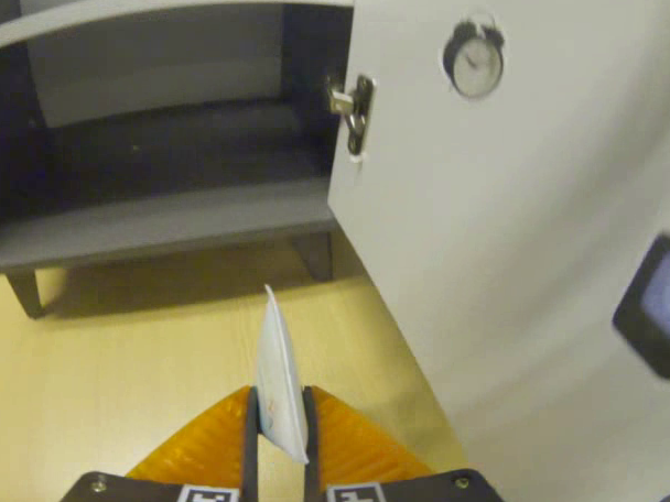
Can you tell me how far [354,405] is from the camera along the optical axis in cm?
29.1

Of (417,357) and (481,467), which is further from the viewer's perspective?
(417,357)

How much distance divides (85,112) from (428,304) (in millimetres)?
509

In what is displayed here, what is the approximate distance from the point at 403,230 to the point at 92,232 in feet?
0.756

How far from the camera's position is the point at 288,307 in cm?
35.2

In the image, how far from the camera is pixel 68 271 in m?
0.334

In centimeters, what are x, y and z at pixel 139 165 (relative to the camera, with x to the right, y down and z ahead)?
(-19.3, -10.0, 31.4)

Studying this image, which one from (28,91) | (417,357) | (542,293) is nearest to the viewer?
(542,293)

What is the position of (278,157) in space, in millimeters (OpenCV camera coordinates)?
(-55, -108, 351)

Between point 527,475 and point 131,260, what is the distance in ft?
1.376

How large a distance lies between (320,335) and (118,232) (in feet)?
0.686

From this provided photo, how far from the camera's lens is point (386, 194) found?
0.688 feet

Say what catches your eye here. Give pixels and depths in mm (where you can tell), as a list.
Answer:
- pale wooden tabletop [32,386]: 235 mm
- cabinet [98,143]: 339 mm
- thin white packet [278,374]

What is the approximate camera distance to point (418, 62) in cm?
14.3

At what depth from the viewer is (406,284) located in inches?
8.20

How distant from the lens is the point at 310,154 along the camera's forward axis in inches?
14.30

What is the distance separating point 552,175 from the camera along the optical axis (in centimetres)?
10.0

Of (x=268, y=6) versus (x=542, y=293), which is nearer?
(x=542, y=293)
